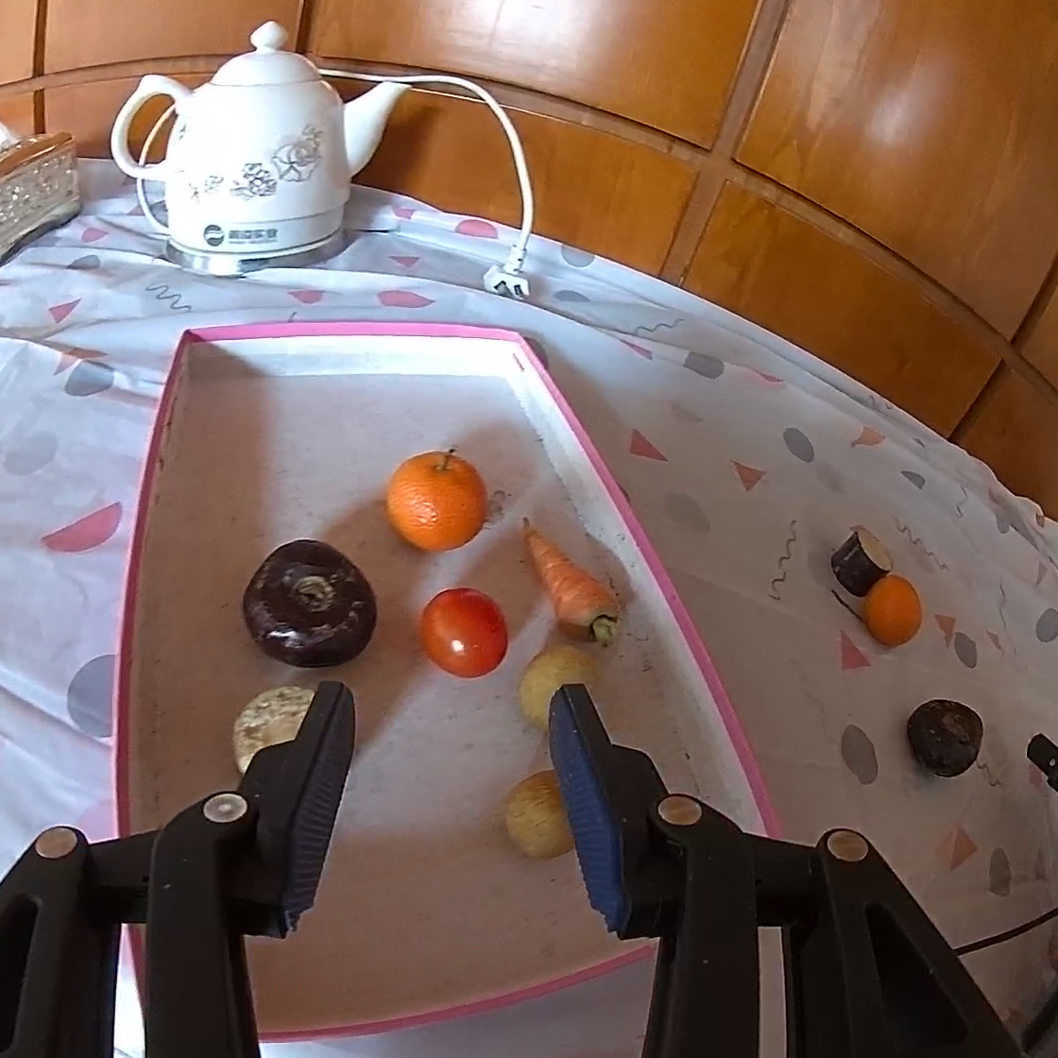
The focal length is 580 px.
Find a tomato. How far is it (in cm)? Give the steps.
Position in the image: (461, 622)
Edges: (463, 588), (463, 676)
Span in the image = 676 - 588 = 88 px
True span ≈ 2.9 cm
Depth = focal length · true span / span in the image = 580 · 2.9 / 88 = 19.1 cm
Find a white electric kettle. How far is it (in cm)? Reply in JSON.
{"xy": [266, 148], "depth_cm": 31.7}
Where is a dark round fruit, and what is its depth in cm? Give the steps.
Position in the image: (309, 605)
Edges: (263, 562), (356, 655)
Span in the image = √((356 - 263)² + (655 - 562)²) = 132 px
True span ≈ 4.4 cm
Depth = focal length · true span / span in the image = 580 · 4.4 / 132 = 19.3 cm
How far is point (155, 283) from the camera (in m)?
0.345
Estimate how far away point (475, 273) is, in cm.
43.7
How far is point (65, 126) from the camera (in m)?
0.446
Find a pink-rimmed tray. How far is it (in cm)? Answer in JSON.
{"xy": [282, 430], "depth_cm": 26.6}
